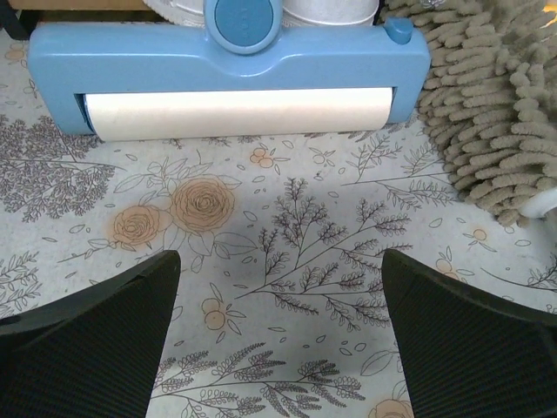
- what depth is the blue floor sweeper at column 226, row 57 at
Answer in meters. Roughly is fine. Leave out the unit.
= 0.18
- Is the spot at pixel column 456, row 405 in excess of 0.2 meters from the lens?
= No.
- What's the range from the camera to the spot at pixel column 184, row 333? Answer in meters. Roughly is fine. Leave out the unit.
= 0.17
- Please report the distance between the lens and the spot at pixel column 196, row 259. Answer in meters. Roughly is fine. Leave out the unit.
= 0.19
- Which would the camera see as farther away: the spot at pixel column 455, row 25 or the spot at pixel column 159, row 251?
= spot at pixel column 455, row 25
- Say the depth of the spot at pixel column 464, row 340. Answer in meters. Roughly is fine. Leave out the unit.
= 0.08
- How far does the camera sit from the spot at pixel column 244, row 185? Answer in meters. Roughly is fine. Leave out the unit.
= 0.22
